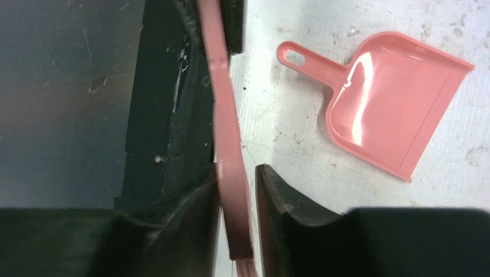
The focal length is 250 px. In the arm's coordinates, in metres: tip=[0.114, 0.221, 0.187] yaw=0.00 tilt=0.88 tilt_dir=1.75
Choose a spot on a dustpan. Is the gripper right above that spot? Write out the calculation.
Dustpan: at (393, 104)
Going straight down, the gripper lands at: (270, 151)
Offset right in the image ≈ 0.146 m
Offset up in the image ≈ 0.057 m
Image right, in the arm's axes = (cos(yaw), sin(yaw)) = (cos(0.00), sin(0.00)) = (1.000, 0.000)
Image up, in the arm's axes = (-sin(yaw), cos(yaw)) = (0.000, 1.000)
Move = offset right · image right + offset up · image up = 0.146 · (1.000, 0.000) + 0.057 · (0.000, 1.000) = (0.146, 0.057) m
Goal = tip + move = (0.114, 0.221) + (0.146, 0.057) = (0.260, 0.278) m
Length of the move = √(0.146² + 0.057²) = 0.157 m
Lined up (within 0.02 m)? 0.157 ≥ 0.02, so no
